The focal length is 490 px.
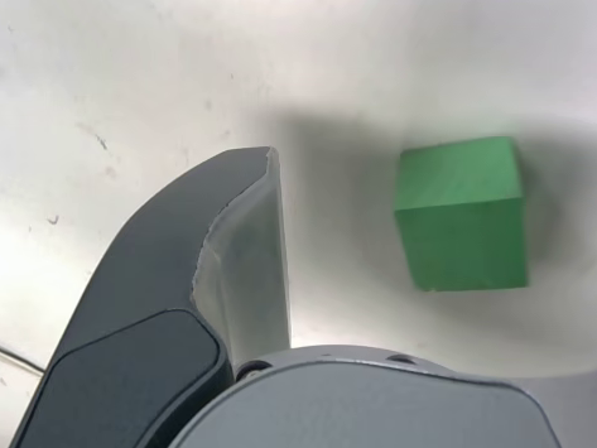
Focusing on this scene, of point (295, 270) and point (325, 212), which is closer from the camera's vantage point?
point (325, 212)

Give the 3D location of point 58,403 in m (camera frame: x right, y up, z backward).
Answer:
(-0.032, -0.024, -0.065)

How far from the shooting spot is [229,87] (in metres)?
0.196

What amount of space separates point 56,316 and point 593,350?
32.6cm

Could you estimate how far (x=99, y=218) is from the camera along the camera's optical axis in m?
0.265

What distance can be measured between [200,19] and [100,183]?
0.358 feet

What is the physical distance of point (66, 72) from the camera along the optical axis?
8.21 inches

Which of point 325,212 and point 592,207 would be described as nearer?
point 592,207

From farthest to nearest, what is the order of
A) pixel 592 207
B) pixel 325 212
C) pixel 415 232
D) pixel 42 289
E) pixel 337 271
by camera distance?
pixel 42 289 → pixel 337 271 → pixel 325 212 → pixel 592 207 → pixel 415 232

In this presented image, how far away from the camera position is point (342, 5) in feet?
0.543

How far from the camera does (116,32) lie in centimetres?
19.0

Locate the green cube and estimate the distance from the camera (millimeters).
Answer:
(462, 213), 164 millimeters

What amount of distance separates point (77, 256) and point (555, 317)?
259 mm

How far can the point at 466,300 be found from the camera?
241 mm

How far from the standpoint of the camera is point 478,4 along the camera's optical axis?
0.156 metres

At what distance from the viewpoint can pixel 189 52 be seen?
0.621 ft

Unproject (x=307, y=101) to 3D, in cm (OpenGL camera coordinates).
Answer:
(0.3, 4.8, -19.2)
